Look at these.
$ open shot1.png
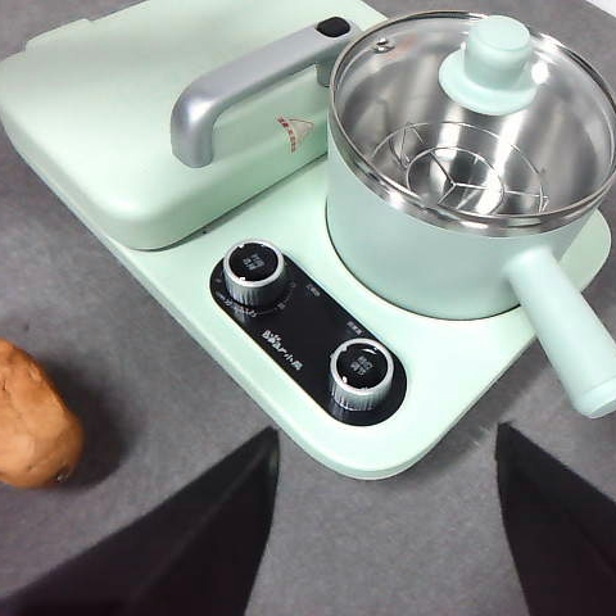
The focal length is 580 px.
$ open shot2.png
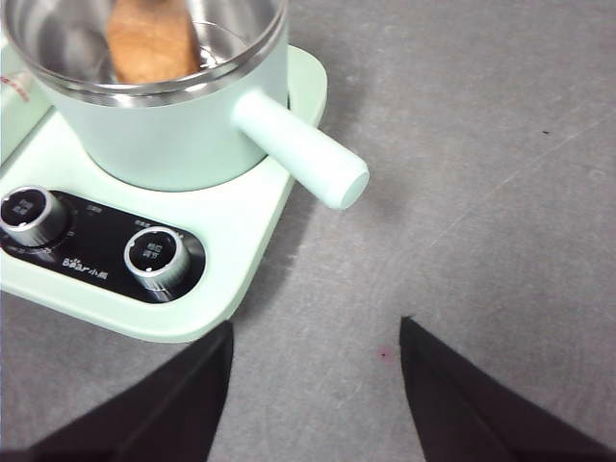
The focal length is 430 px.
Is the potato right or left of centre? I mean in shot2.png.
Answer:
Left.
